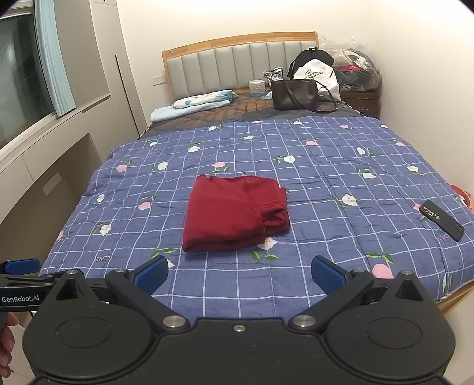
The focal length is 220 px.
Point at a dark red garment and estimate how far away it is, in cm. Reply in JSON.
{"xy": [233, 213], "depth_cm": 52.6}
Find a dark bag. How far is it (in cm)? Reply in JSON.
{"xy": [288, 94], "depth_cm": 128.8}
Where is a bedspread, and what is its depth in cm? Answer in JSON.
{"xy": [356, 183], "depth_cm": 63.9}
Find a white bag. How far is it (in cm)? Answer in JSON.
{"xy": [316, 70], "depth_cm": 142.3}
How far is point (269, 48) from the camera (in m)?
1.68
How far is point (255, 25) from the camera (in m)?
1.68
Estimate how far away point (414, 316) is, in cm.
4.6
